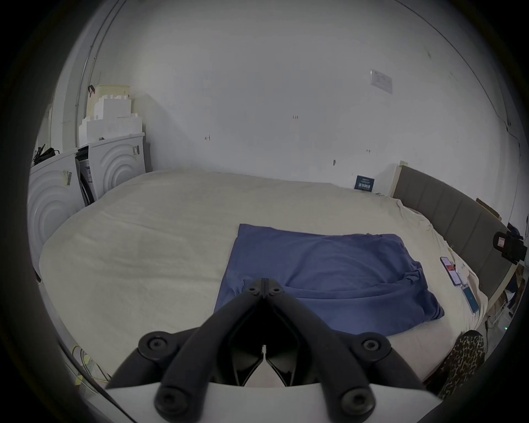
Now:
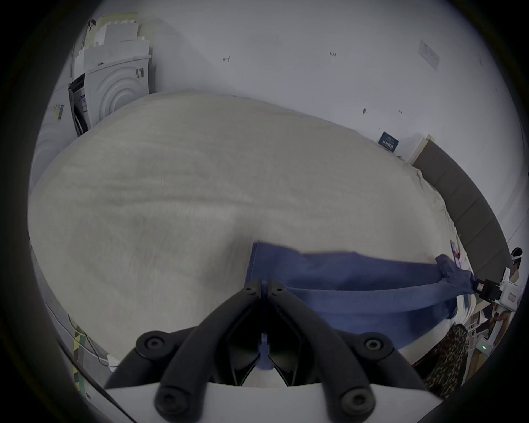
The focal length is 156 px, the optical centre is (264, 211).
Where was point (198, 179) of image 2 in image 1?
[182, 262]
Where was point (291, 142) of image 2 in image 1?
[259, 219]
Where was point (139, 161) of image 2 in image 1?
[139, 244]
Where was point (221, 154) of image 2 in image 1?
[199, 239]
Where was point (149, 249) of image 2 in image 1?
[149, 310]
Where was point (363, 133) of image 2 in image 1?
[338, 184]
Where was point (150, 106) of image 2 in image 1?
[146, 187]
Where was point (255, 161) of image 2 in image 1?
[225, 243]
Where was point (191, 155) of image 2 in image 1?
[178, 241]
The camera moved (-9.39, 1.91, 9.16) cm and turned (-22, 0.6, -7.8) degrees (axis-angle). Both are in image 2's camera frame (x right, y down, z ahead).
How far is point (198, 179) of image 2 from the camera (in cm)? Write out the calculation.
Match in image 1: (182, 262)
Lens distortion: too large to triangulate
Depth by eye ≈ 26.2 cm
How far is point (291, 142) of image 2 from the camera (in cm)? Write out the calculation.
Match in image 1: (259, 219)
Lens distortion: too large to triangulate
Depth by eye ≈ 43.0 cm
